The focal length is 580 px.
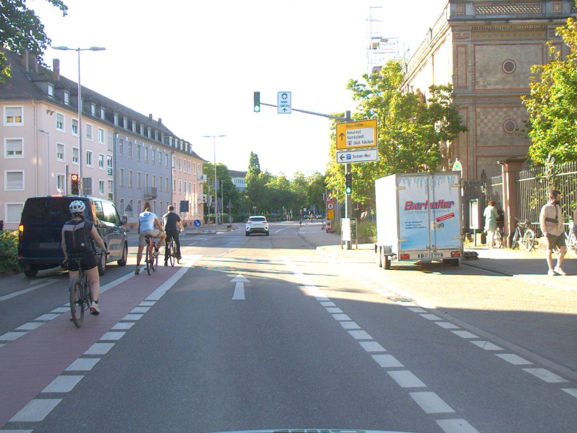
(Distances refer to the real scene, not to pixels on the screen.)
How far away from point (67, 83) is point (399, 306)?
215 feet

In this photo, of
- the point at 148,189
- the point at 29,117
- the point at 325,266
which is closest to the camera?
the point at 325,266

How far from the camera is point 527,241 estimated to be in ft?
64.4

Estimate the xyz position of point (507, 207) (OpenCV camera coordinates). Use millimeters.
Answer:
(8076, -322, 21493)

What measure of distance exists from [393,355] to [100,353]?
10.9 feet

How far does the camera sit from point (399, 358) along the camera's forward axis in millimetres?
6574

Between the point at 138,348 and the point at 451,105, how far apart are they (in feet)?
75.8

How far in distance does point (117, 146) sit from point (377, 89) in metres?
45.9

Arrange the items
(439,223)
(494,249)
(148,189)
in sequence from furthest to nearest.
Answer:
1. (148,189)
2. (494,249)
3. (439,223)

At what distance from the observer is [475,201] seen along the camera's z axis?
23440 millimetres

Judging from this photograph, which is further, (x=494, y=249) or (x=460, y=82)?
(x=460, y=82)

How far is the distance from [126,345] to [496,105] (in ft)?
78.3

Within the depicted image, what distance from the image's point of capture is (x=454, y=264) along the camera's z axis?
1581 cm

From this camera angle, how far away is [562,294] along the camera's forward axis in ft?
36.8

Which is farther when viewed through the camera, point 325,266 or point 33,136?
point 33,136

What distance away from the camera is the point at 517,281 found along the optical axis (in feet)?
43.1

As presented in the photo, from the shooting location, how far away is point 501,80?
26.9 meters

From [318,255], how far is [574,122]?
35.0ft

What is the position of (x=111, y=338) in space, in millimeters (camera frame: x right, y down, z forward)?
(-2275, 1490, 7487)

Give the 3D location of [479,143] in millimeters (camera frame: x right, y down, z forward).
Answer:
(8856, -3244, 26929)

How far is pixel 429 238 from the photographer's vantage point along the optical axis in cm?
1564

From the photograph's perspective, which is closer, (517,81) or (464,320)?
(464,320)

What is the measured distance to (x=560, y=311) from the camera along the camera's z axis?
30.7ft
